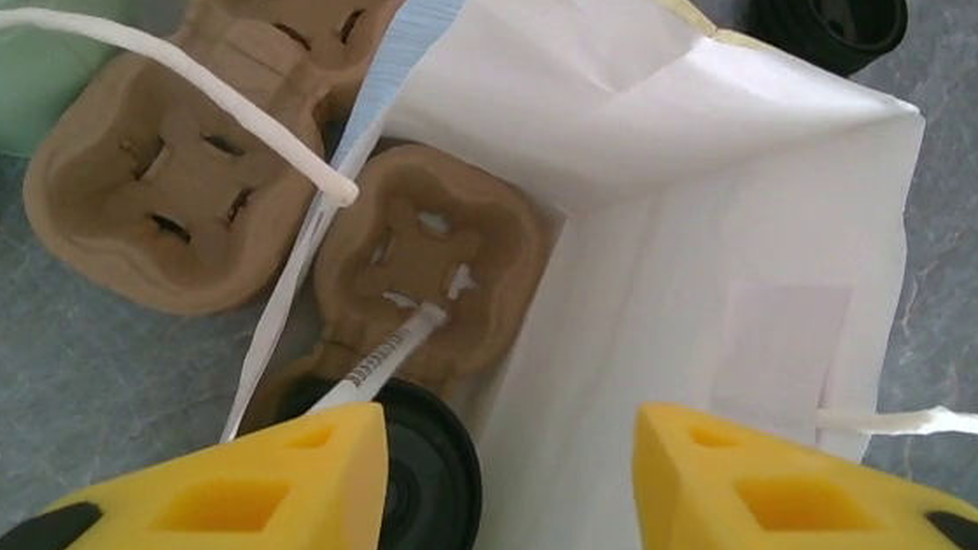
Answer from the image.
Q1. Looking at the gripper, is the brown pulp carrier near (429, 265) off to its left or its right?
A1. It's left for the brown pulp carrier near (429, 265).

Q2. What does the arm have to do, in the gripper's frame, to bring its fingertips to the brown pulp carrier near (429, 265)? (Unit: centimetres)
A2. You'd move 4 centimetres left, 14 centimetres down and 25 centimetres forward.

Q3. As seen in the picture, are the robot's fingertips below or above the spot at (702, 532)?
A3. The robot's fingertips appear above the spot at (702, 532) in the picture.

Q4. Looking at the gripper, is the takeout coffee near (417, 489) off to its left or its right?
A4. It's left for the takeout coffee near (417, 489).

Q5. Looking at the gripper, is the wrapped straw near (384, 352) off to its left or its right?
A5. It's left for the wrapped straw near (384, 352).

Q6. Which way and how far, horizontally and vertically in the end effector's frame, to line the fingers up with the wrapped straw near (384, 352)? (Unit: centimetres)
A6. The sideways and vertical offset from the gripper's axis to the wrapped straw near (384, 352) is 6 centimetres left and 14 centimetres down.

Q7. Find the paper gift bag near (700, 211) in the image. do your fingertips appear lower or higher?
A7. In the image, the fingertips appear lower than the paper gift bag near (700, 211).

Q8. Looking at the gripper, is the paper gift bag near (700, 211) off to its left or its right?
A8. It's right for the paper gift bag near (700, 211).

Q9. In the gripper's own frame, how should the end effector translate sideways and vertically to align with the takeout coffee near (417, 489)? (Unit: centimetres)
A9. To center the takeout coffee near (417, 489) on the tool axis, the gripper moves 3 centimetres left and 13 centimetres down.

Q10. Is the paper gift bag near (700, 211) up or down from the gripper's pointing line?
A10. To aim directly at the paper gift bag near (700, 211), the end effector must shift, in its own frame, down.

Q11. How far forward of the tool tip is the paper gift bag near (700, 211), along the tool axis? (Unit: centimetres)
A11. 13 centimetres along the approach axis.

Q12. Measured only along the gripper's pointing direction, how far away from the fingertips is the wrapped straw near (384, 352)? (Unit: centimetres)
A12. The wrapped straw near (384, 352) is 18 centimetres ahead.

